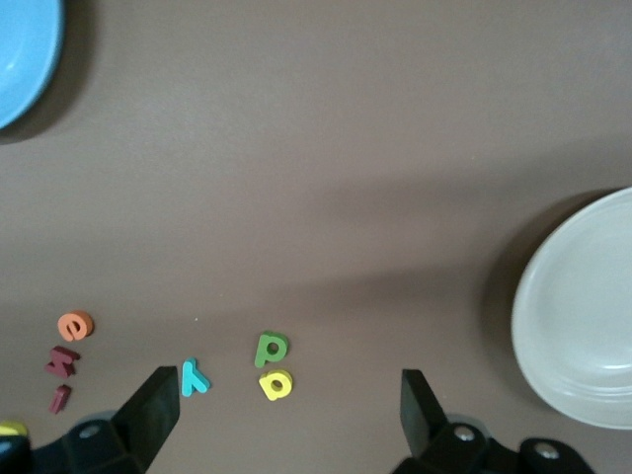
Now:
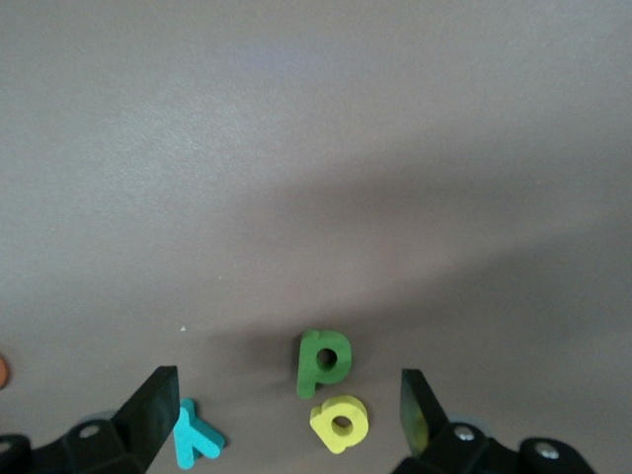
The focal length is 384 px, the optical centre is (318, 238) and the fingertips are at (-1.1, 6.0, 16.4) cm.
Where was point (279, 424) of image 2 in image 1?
[242, 379]
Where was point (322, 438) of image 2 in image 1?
[264, 391]
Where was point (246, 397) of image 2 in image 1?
[225, 361]
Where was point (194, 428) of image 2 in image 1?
[194, 374]
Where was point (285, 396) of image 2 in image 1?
[248, 364]
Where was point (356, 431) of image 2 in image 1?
[284, 389]
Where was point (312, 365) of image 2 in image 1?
[264, 350]
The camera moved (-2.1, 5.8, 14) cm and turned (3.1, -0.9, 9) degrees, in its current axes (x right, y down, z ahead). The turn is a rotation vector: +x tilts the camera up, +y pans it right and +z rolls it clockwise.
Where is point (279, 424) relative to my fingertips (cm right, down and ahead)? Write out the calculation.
Same point in image 1: (242, 379)
Lens distortion: small
Without the rotation = (242, 379) rotated by (-3.1, 0.9, -9) degrees = (272, 413)
Disparity in y = 413 - 424 = -11 px
Pixels from centre = 413 - 238 = 175 px
Depth = (focal length * move down - pixels from centre * move ahead) / disparity = (384 * 5.8 - 175 * 14) / (-11) = (2227.2 - 2450) / (-11) = -222.8 / (-11) = 20.3 cm
Right of the camera = (x - centre x) * depth / focal length = (279 - 318) * 20.3 / 384 = -2.1 cm
Down from the camera = (y - centre y) * depth / focal length = (424 - 238) * 20.3 / 384 = 9.8 cm
Offset = (right, down, depth) - fingertips = (-2.1, 9.8, 20.3) - (-1.1, 6.0, 16.4) = (-1.0, 3.8, 3.9) cm
Is that point where the fingertips would close? no
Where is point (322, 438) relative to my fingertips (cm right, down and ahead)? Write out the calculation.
Same point in image 1: (264, 391)
Lens distortion: small
Without the rotation = (264, 391) rotated by (-3.1, 0.9, -9) degrees = (296, 422)
Disparity in x = 296 - 322 = -26 px
Pixels from centre = 296 - 318 = -22 px
Depth = (focal length * move right - pixels from centre * move ahead) / disparity = (384 * (-2.1) - (-22) * 14) / (-26) = (-806.4 - (-308)) / (-26) = -498.4 / (-26) = 19.2 cm
Right of the camera = (x - centre x) * depth / focal length = (322 - 318) * 19.2 / 384 = 0.2 cm
Down from the camera = (y - centre y) * depth / focal length = (438 - 238) * 19.2 / 384 = 10.0 cm
Offset = (right, down, depth) - fingertips = (0.2, 10.0, 19.2) - (-1.1, 6.0, 16.4) = (1.3, 4.0, 2.8) cm
Is that point where the fingertips would close? no
